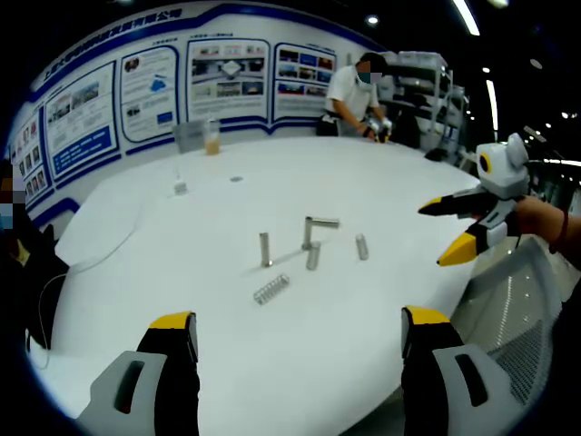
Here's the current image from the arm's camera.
<question>What's the z-distance of the spring seen at [270, 289] from the camera, in inches? Format: JSON</question>
<answer>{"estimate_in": 9.6}</answer>
<question>Would the pins seen at [265, 250] be farther from the viewpoint than the person seen at [352, 91]? Format: JSON</question>
<answer>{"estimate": false}</answer>
<question>Of the point at [139, 300] and the point at [133, 178], which one is farther from the camera? Format: JSON</question>
<answer>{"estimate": "point at [133, 178]"}</answer>
<question>How far is the point at [206, 98] from where the picture was taken, in inches? Format: JSON</question>
<answer>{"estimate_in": 63.4}</answer>
